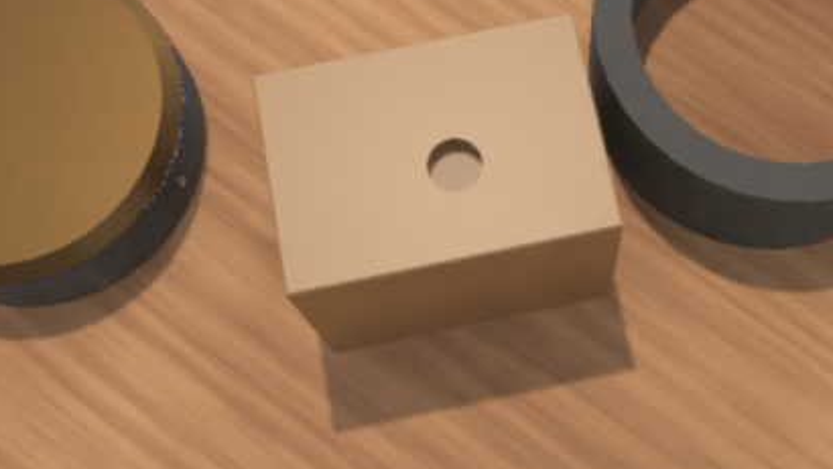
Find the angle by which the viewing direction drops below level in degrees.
75 degrees
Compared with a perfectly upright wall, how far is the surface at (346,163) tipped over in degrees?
90 degrees
